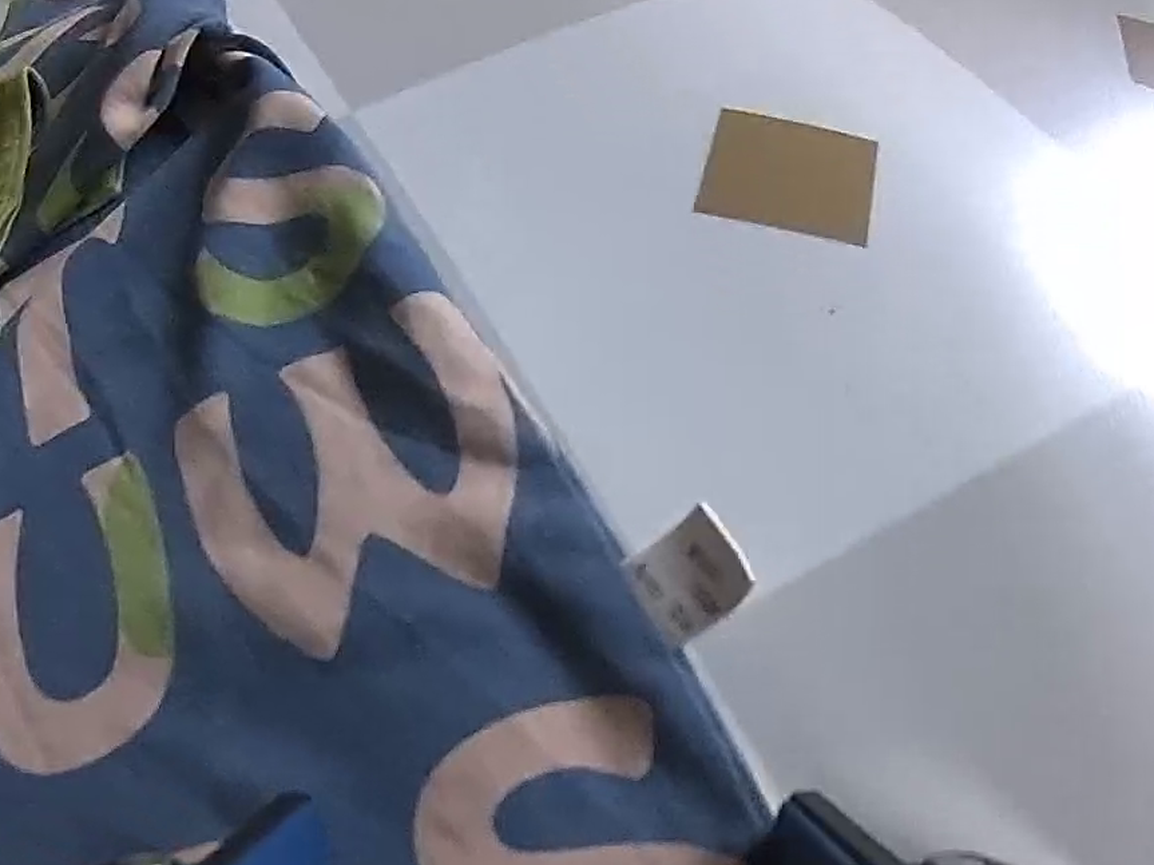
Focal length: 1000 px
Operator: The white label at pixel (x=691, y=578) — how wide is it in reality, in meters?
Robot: It measures about 0.020m.
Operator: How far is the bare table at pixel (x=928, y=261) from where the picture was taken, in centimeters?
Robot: Depth: 21.8cm.
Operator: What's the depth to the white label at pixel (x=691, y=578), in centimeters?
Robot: It's roughly 18.4cm from the lens.
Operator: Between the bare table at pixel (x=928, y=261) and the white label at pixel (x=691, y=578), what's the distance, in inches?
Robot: About 4.1in.
